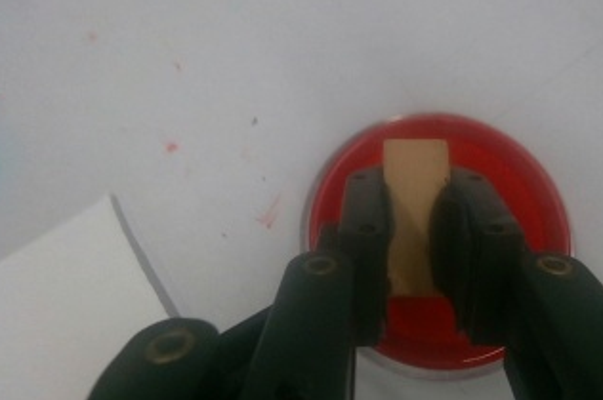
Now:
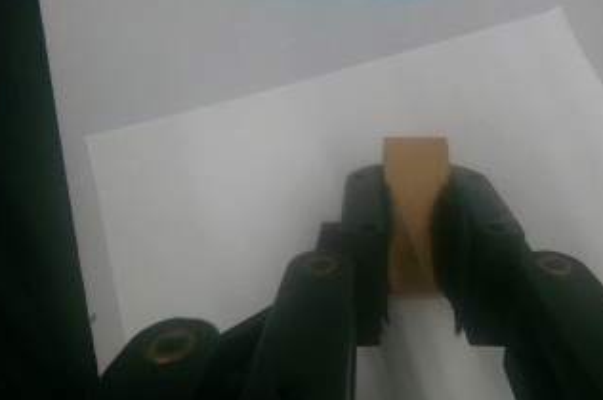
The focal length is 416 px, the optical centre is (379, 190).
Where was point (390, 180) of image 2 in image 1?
moved
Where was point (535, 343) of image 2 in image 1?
on the gripper
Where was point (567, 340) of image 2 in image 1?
on the gripper
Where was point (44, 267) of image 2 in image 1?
out of view
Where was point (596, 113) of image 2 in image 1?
[148, 302]
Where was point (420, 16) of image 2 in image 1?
out of view
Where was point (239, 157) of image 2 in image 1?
out of view
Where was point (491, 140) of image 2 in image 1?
[28, 373]
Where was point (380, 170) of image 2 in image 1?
moved
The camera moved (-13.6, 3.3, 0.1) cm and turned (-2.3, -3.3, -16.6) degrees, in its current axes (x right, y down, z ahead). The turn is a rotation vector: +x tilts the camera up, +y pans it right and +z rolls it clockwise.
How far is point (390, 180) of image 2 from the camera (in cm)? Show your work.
Match in image 1: it moved, so can't triangulate
Depth ≈ 9.5 cm
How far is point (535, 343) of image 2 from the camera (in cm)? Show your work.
Match in image 1: it moves with the camera, so can't triangulate
Depth ≈ 6.2 cm
